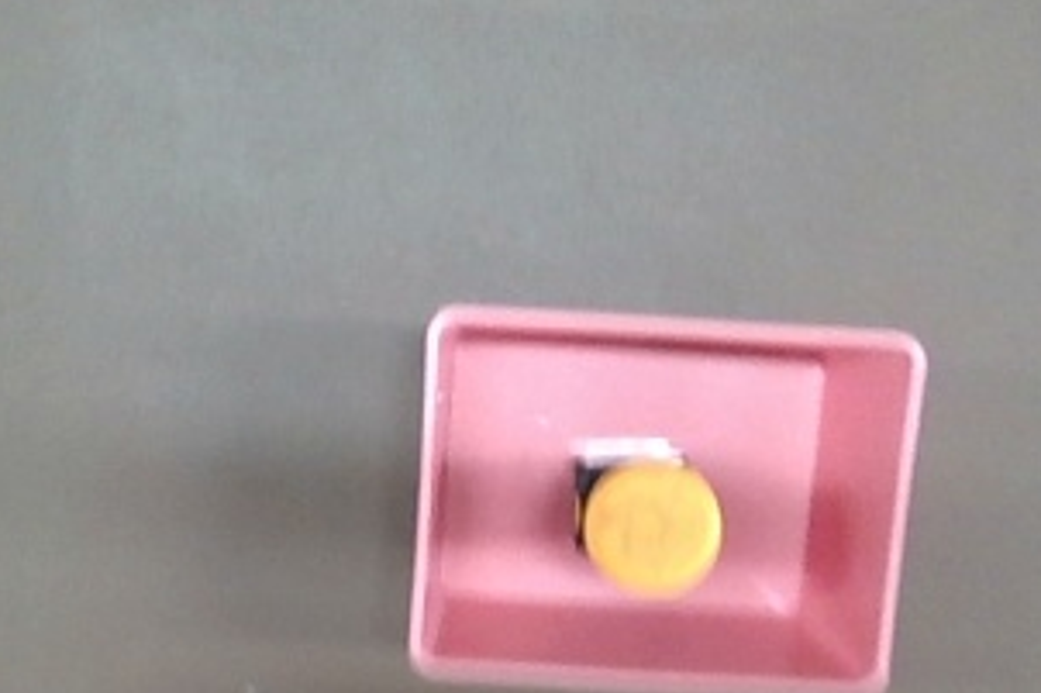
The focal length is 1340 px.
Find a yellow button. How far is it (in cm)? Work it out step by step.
Position in the image: (653, 525)
Opposite edges: (580, 529), (722, 529)
Apparent span = 722 - 580 = 142 px
Physical span ~ 4.0 cm
Distance from the camera = focal length * physical span / apparent span = 1340 * 4.0 / 142 = 37.7 cm
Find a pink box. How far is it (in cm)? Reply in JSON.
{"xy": [797, 415], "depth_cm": 45.8}
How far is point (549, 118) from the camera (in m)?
0.441
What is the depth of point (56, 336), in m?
0.456
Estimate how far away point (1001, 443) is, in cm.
45.8
